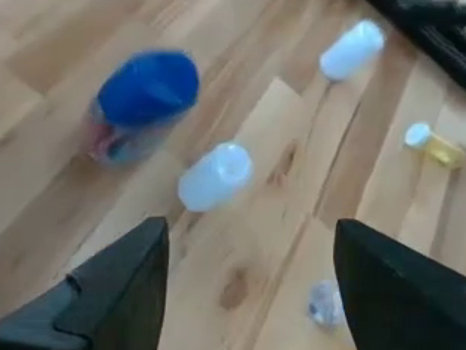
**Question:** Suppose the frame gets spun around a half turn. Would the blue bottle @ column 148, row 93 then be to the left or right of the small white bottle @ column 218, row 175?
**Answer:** Right

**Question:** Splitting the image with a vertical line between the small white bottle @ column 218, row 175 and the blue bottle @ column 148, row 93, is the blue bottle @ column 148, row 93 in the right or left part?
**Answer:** Left

